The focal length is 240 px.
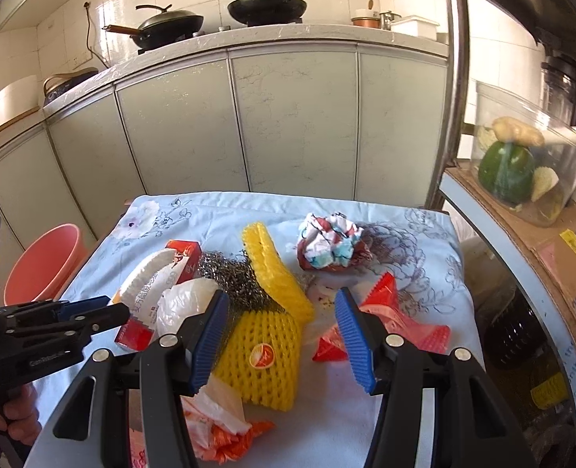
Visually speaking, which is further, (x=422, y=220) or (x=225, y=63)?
(x=225, y=63)

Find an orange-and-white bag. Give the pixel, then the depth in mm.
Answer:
[221, 425], 96 mm

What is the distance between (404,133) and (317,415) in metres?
0.893

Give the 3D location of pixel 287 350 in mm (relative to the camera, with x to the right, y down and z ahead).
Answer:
(0, 83, 159)

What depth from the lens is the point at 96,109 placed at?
56.0 cm

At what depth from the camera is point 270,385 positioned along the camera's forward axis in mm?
138

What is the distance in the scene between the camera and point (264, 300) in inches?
7.53

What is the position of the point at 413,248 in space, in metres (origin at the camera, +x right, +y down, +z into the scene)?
(0.140, 0.017, 0.246)

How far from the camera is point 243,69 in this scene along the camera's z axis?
0.589 m

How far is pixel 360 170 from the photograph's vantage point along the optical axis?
850 millimetres

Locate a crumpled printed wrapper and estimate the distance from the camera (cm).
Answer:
(332,243), 22.0 cm

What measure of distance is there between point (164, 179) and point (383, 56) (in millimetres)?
858

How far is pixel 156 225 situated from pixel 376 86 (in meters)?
0.746

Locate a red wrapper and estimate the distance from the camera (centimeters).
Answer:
[400, 318], 15.4 centimeters

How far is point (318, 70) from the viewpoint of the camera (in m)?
0.611

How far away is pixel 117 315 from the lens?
15.4 centimetres

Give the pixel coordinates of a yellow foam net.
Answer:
(265, 350)

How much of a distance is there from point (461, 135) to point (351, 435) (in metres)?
0.423

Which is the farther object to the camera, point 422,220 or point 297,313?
point 422,220

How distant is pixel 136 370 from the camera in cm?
6.3

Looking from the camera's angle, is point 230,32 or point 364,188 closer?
point 230,32
